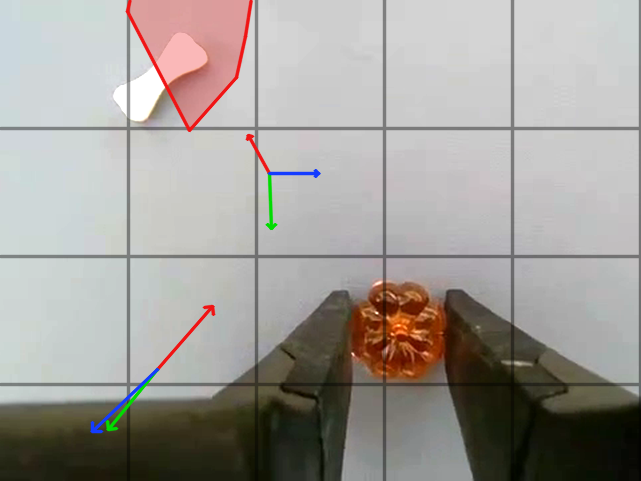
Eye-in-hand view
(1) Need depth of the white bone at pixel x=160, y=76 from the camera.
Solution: In camera coordinates, the white bone at pixel x=160, y=76 has a depth of 10.3 cm.
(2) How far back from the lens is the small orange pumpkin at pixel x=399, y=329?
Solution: The distance between the camera and the small orange pumpkin at pixel x=399, y=329 comes out to 9.3 cm.
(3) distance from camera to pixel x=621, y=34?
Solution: The distance between the camera and pixel x=621, y=34 comes out to 9.4 cm.
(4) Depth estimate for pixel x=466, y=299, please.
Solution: The camera sees pixel x=466, y=299 at a depth of 9.2 cm.
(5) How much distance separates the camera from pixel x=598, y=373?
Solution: In this image, the depth of pixel x=598, y=373 is roughly 9.5 cm.
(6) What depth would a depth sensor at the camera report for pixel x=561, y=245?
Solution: The photo places pixel x=561, y=245 at a depth of 9.6 cm.
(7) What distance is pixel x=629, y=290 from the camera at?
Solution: The camera is separated from pixel x=629, y=290 by 9.4 cm.
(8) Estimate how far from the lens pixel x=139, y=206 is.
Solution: From the viewpoint of this photo, pixel x=139, y=206 is 10.5 cm away.
